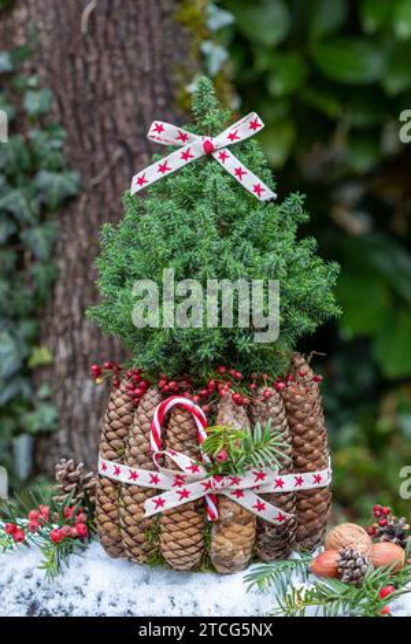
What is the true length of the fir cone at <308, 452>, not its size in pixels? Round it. approximately 6 inches
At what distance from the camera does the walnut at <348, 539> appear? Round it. approximately 40 inches
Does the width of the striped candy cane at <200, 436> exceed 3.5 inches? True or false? false
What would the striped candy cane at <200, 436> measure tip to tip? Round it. approximately 4 inches
